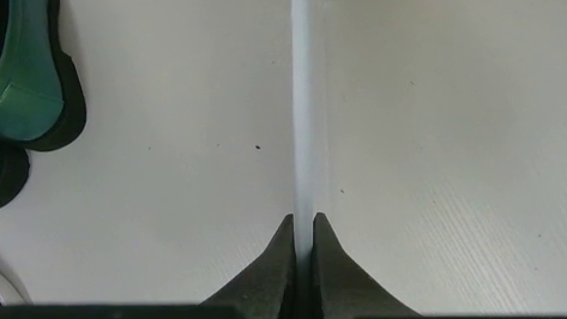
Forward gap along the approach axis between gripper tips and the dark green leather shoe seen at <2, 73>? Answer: 0.20 m
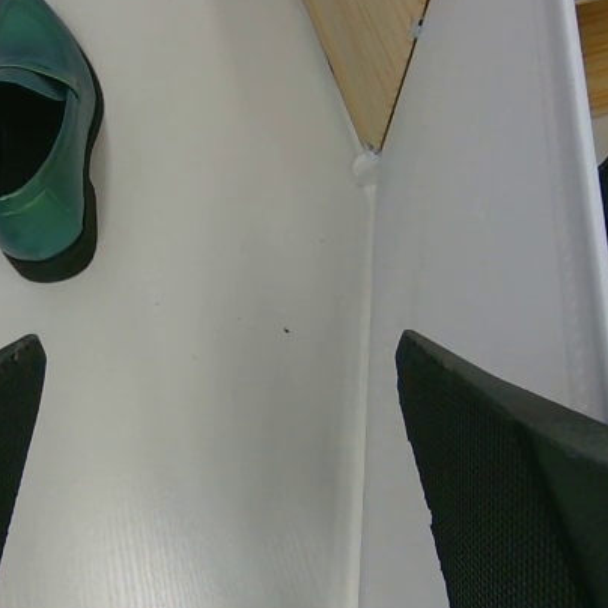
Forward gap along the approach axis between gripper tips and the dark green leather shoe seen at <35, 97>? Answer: 0.33 m
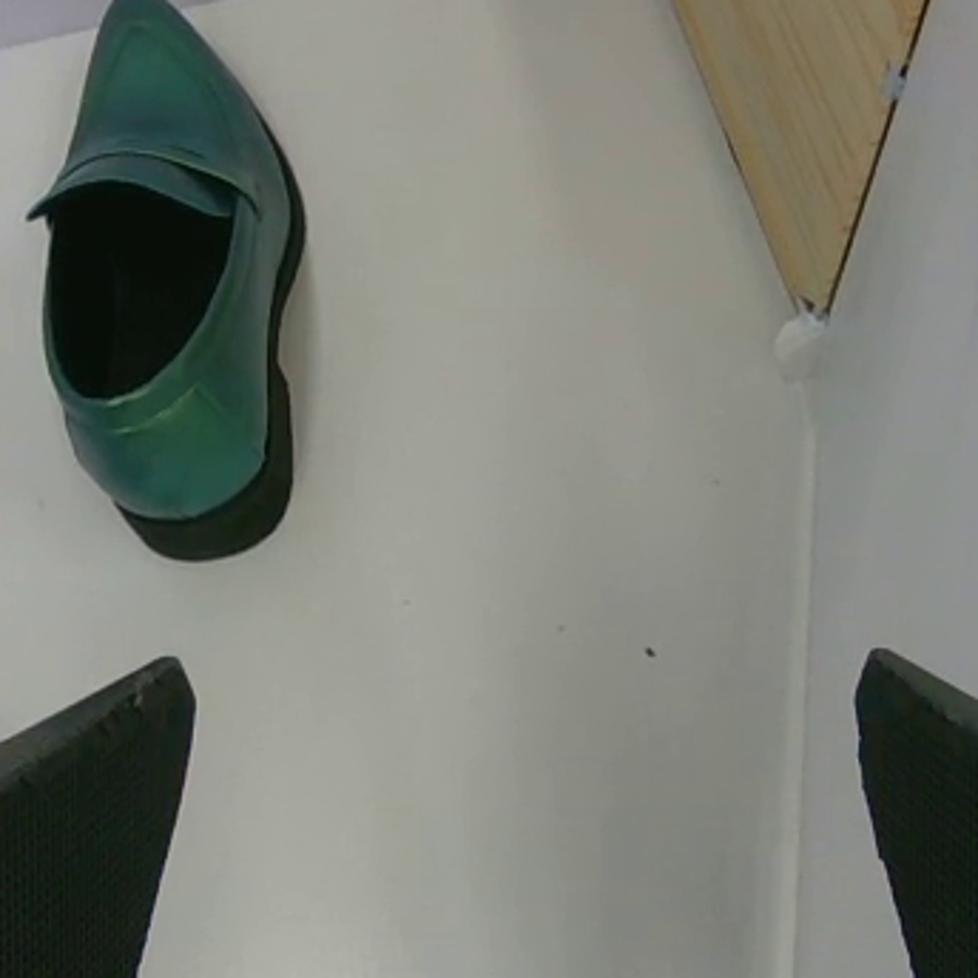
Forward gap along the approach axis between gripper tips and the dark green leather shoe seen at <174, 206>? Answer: 0.32 m
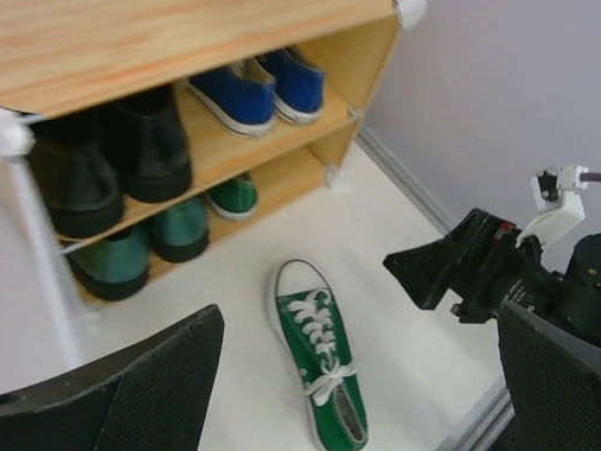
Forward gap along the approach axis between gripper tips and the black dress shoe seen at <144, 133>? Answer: 0.26 m
